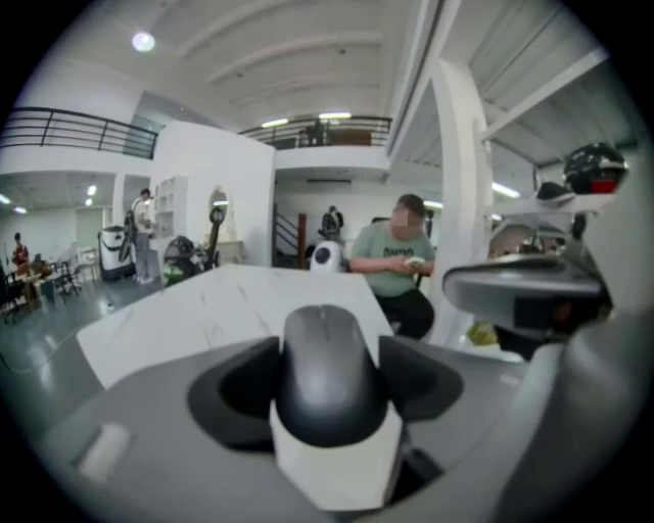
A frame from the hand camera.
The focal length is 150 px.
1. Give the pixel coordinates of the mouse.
[330, 369]
